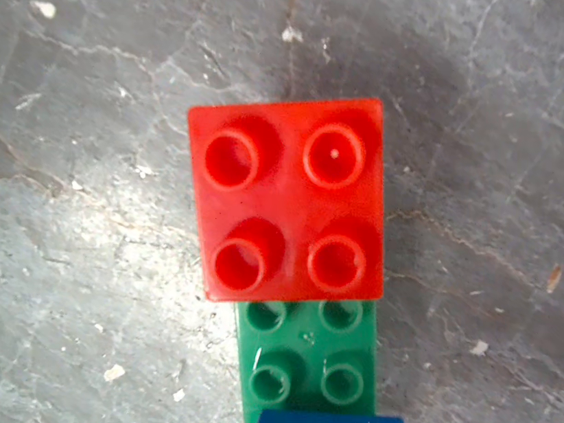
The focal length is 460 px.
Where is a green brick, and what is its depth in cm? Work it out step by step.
Position in the image: (304, 345)
Edges: (239, 372), (374, 366)
Size in the image = √((374 − 239)² + (372 − 366)²) = 135 px
Actual size ≈ 3.0 cm
Depth = focal length × actual size / size in the image = 460 × 3.0 / 135 = 10.2 cm
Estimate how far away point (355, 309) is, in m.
0.096
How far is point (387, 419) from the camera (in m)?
0.100
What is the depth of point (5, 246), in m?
0.124
